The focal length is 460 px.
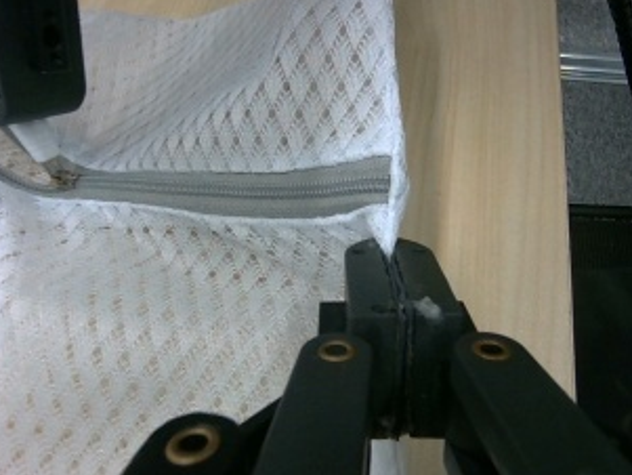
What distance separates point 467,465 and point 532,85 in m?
0.148

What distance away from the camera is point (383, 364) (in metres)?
0.075

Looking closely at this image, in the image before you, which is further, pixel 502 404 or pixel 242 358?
pixel 242 358

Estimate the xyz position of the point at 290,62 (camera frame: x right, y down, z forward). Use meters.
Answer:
(-0.009, -0.062, 0.164)

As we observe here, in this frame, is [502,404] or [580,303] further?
[580,303]

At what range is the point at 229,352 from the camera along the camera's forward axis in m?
0.129

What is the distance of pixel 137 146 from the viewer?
0.569 ft

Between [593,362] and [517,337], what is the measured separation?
67 millimetres

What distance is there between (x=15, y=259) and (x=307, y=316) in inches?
4.02

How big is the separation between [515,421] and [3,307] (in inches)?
5.89

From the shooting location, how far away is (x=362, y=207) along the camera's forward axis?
0.127 m

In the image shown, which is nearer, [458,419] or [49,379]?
[458,419]

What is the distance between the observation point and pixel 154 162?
168 mm

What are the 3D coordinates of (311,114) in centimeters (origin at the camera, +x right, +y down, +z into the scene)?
(-0.1, -4.1, 15.5)

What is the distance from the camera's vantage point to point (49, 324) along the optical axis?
13.9cm

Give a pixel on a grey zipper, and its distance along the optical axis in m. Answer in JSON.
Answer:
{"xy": [221, 186], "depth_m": 0.156}

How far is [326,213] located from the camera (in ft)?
0.424

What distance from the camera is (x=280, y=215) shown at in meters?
0.138
